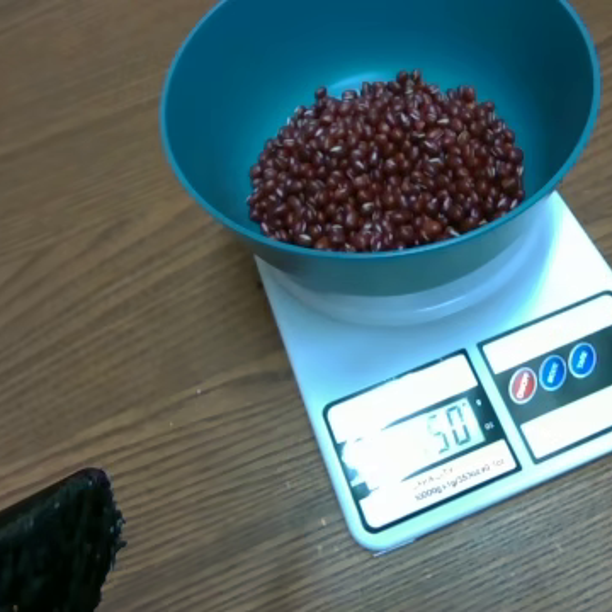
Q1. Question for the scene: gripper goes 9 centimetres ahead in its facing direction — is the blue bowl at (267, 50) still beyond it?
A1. yes

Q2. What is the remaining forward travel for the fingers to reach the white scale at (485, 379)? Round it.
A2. 13 centimetres

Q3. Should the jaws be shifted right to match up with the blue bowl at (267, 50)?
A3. no

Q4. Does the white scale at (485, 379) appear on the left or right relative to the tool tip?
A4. right

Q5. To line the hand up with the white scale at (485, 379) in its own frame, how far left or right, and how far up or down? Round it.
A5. right 4 centimetres, down 6 centimetres

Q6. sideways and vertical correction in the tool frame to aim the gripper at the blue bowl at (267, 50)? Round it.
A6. left 6 centimetres, up 7 centimetres

